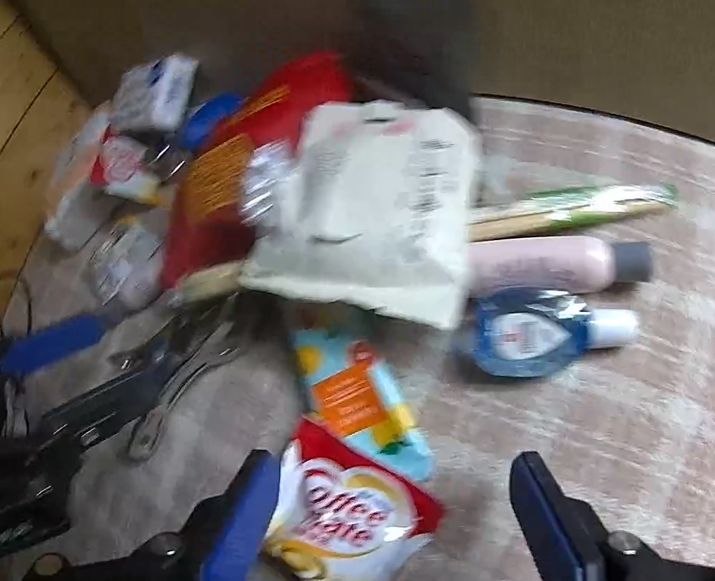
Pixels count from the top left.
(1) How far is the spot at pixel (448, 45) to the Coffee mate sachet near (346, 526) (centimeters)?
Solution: 19 cm.
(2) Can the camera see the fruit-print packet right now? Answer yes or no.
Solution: Yes.
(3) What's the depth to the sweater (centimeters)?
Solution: No sweater in view.
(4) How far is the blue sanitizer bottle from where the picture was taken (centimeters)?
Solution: 13 cm.
